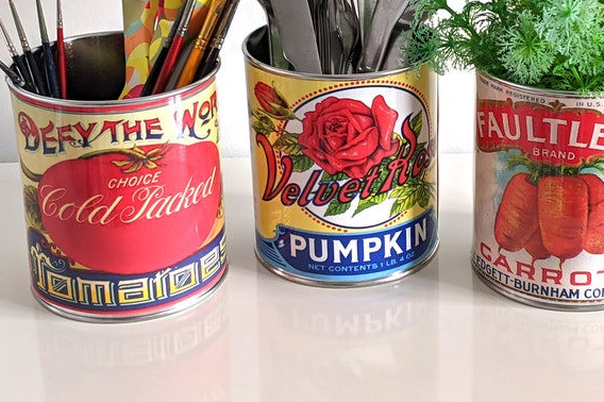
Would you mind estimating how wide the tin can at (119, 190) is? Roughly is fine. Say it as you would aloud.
Ten centimetres.

